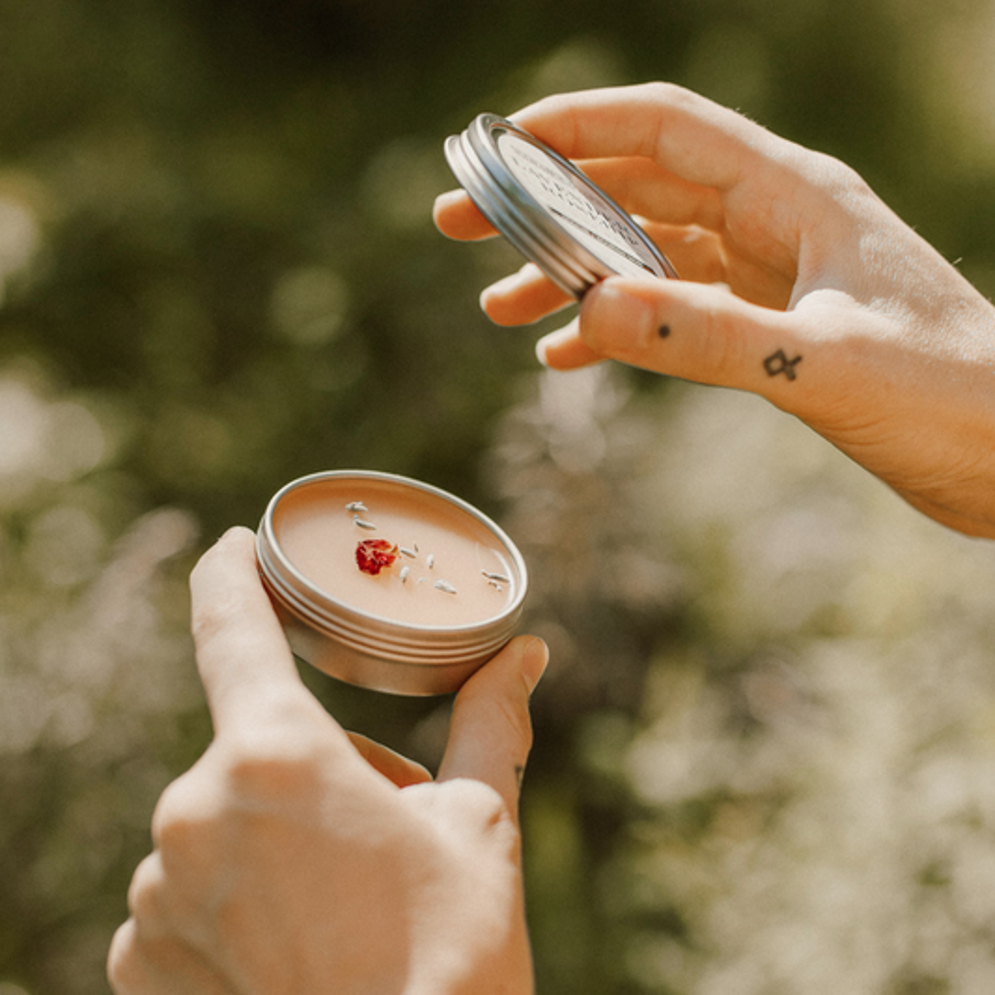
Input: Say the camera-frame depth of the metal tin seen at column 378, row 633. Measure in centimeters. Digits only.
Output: 26.3
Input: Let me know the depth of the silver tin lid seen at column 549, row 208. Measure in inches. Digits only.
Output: 11.0
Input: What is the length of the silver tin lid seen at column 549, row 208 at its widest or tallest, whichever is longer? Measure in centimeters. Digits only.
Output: 6.2
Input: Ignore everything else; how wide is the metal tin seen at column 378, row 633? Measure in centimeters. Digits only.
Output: 5.9
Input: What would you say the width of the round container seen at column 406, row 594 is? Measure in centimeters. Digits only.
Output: 6.7
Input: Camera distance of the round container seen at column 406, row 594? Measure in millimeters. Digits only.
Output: 290
